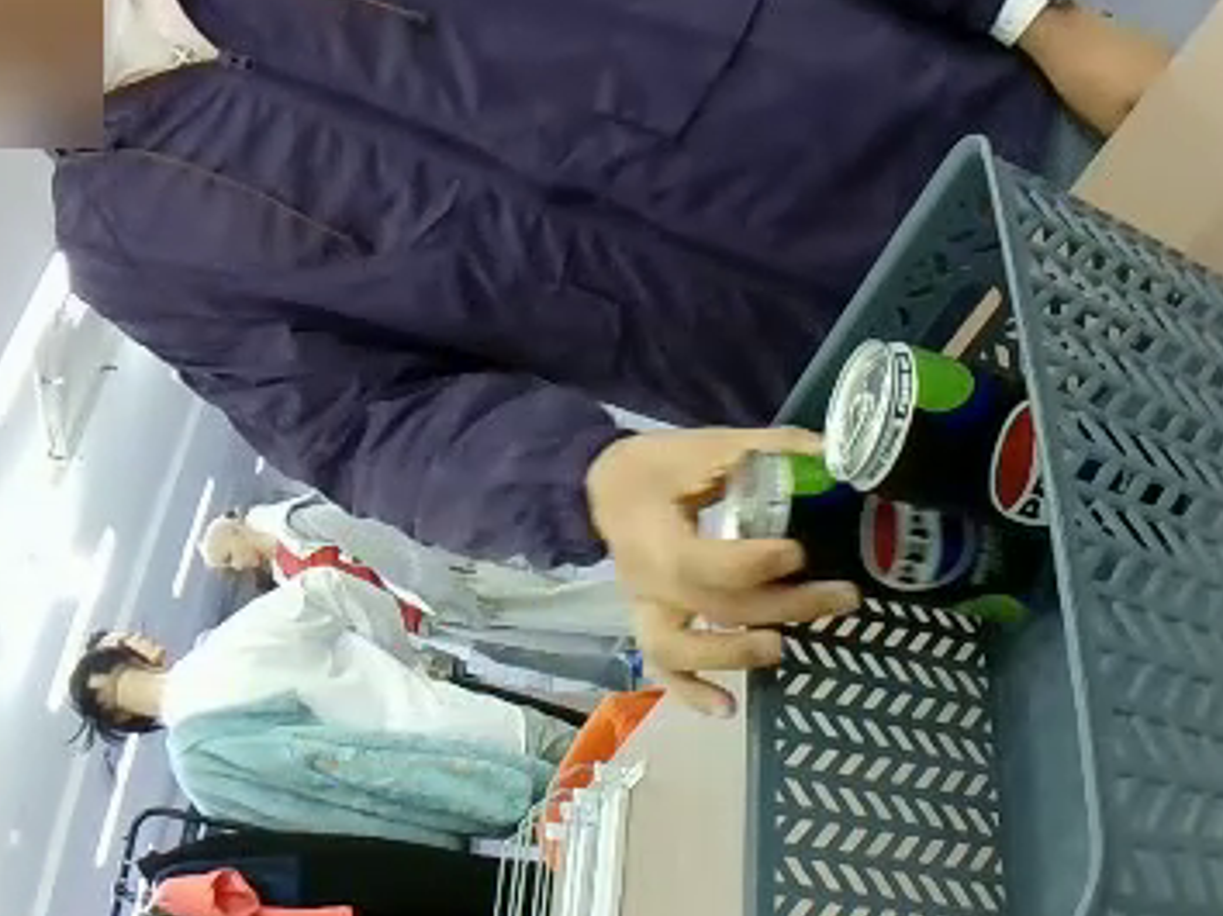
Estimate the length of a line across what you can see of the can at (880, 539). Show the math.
Actual size ≈ 4.0 cm
Edges: (864, 589), (894, 500)
Size in the image = √((894 − 864)² + (589 − 500)²) = 94 px
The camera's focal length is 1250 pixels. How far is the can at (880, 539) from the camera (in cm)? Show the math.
Depth = focal length × actual size / size in the image = 1250 × 4.0 / 94 = 53.2 cm
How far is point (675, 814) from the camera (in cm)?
106.2
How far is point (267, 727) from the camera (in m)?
1.746
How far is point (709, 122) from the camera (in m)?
0.630
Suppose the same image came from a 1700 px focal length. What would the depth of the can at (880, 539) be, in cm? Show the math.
Depth = focal length × actual size / size in the image = 1700 × 4.0 / 94 = 72.3 cm
